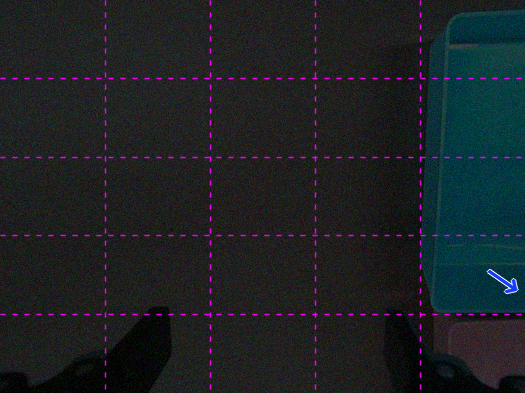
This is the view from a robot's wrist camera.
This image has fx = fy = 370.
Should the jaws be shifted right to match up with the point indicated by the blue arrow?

Yes

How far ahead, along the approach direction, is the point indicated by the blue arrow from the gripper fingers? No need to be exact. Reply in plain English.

In the gripper's forward direction, the gap from the tips to the point indicated by the blue arrow measures 268mm.

